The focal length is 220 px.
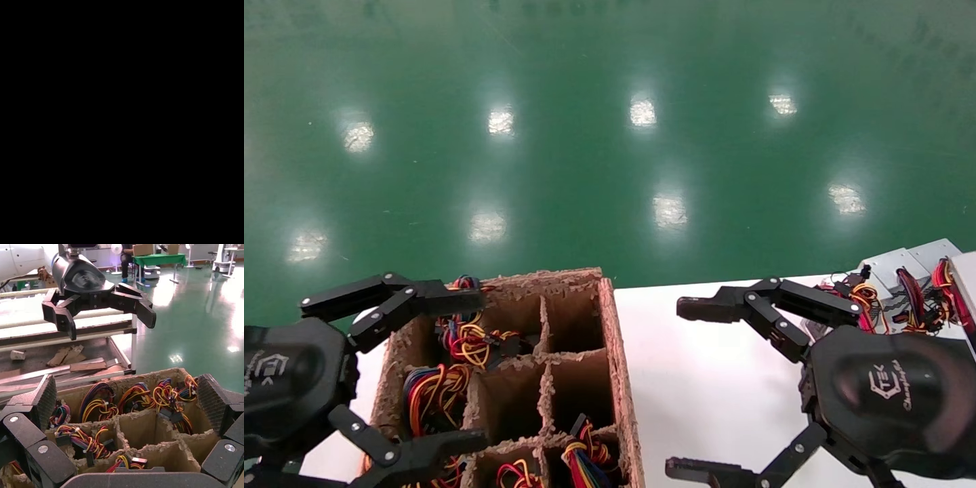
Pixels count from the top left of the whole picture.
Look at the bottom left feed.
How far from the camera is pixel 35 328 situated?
1133 millimetres

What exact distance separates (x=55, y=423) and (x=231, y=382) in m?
1.93

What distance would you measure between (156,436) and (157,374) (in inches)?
5.44

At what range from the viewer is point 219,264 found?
5796mm

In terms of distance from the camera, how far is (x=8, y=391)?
4.116 ft

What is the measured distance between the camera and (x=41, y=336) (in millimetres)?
1088

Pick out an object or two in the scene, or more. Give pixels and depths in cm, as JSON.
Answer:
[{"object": "divided cardboard box", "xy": [148, 422], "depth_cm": 45.3}, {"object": "metal rack", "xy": [21, 345], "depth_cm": 106.1}]

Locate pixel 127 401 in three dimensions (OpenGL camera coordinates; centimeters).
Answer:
(1.2, -7.9, -49.3)

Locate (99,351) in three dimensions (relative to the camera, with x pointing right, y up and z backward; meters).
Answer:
(-0.176, 0.111, -1.700)

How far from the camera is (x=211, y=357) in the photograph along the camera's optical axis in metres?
2.36

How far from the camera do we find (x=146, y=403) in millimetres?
463

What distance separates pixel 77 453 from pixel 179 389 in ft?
0.85

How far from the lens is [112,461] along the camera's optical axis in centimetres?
34.3

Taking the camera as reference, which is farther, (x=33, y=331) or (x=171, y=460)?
(x=33, y=331)

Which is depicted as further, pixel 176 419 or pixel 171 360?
pixel 171 360

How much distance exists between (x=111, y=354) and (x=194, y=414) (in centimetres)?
121.3

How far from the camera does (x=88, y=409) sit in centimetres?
46.0

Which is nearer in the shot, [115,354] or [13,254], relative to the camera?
[13,254]
